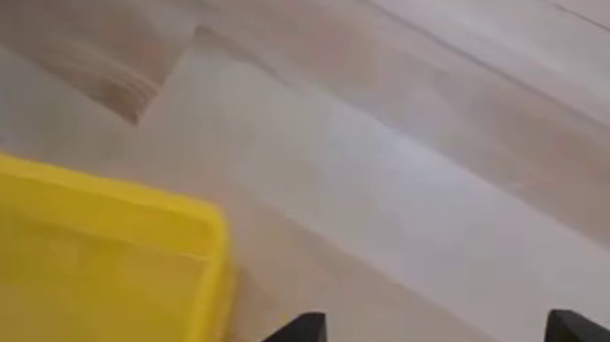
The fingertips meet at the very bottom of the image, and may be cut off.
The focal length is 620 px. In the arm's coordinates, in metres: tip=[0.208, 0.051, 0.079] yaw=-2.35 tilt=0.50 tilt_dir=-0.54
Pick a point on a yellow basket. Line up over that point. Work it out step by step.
Yellow basket: pixel (2, 295)
Where the gripper would land: (446, 325)
Gap right in the picture ≈ -0.156 m
Gap up in the picture ≈ 0.009 m
Picture right, in the arm's axes = (cos(yaw), sin(yaw)) = (cos(-2.35), sin(-2.35)) = (-0.703, -0.711)
Picture up, in the arm's axes = (-sin(yaw), cos(yaw)) = (0.711, -0.703)
Move = gap right × picture right + gap up × picture up = -0.156 × (-0.703, -0.711) + 0.009 × (0.711, -0.703) = (0.116, 0.105) m
Target = tip + move = (0.208, 0.051) + (0.116, 0.105) = (0.324, 0.156) m
Length of the move = √(0.116² + 0.105²) = 0.156 m
Lined up before moving (within 0.02 m)? 0.156 ≥ 0.02, so no
